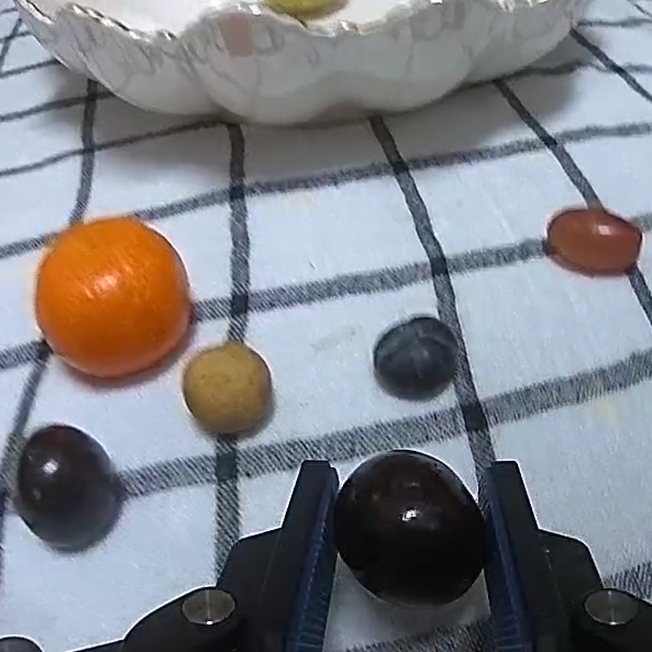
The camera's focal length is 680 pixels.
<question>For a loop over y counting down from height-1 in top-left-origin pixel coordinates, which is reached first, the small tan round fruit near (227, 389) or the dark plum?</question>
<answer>the dark plum</answer>
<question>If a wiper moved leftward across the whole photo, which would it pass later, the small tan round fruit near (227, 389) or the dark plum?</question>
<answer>the small tan round fruit</answer>
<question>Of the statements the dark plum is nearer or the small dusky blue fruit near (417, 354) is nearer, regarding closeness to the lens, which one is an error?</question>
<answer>the small dusky blue fruit is nearer</answer>
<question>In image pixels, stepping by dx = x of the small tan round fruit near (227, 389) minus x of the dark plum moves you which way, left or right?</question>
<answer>left</answer>
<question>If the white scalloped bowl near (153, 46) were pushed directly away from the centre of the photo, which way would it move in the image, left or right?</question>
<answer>left</answer>
